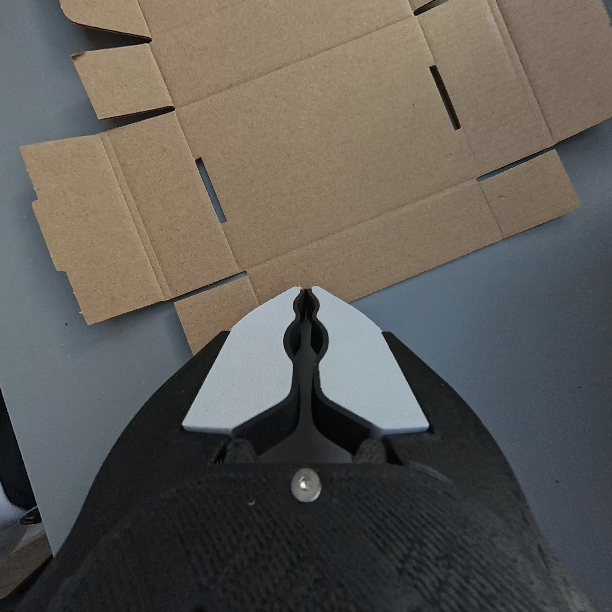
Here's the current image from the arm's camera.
**Question:** The spot at x=572, y=477 is how far from the camera? A rough figure will do.
**Answer:** 14 centimeters.

**Question:** How far does the spot at x=56, y=287 lie from the point of view of this shot? A rough figure will do.
**Answer:** 15 centimeters.

**Question:** How far is it from the spot at x=599, y=575 over to the spot at x=572, y=477? A rough figure will do.
**Answer:** 5 centimeters.

**Question:** Depth estimate for the spot at x=251, y=228, please. A rough figure will do.
**Answer:** 15 centimeters.

**Question:** Identify whichever of the spot at x=281, y=603 and the spot at x=591, y=146 lies farther from the camera.
**Answer:** The spot at x=591, y=146.

**Question:** In this picture, how far from the camera is the spot at x=599, y=575? A rough figure will do.
**Answer:** 14 centimeters.

